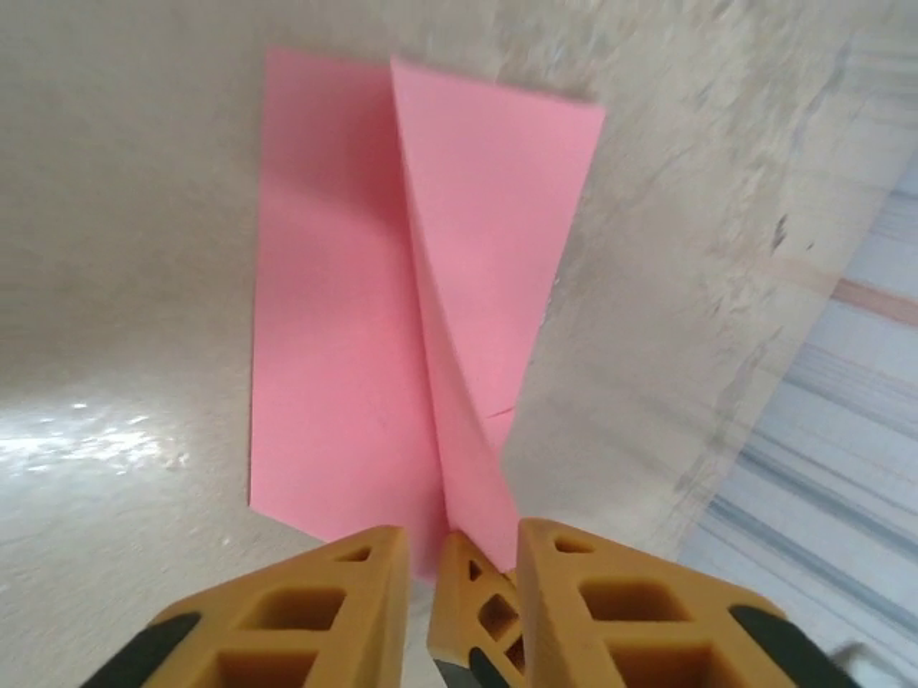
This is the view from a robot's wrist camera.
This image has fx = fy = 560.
Q1. Camera view: the folded pink paper seen at (346,360) left or right of the gripper?
A1. Left.

Q2. Up or down, in the image from the gripper's camera, to point the fingers at the folded pink paper seen at (346,360)?
A2. Up.

Q3. What advance is still needed to bring the fingertips level with the folded pink paper seen at (346,360)?
A3. 46 mm.

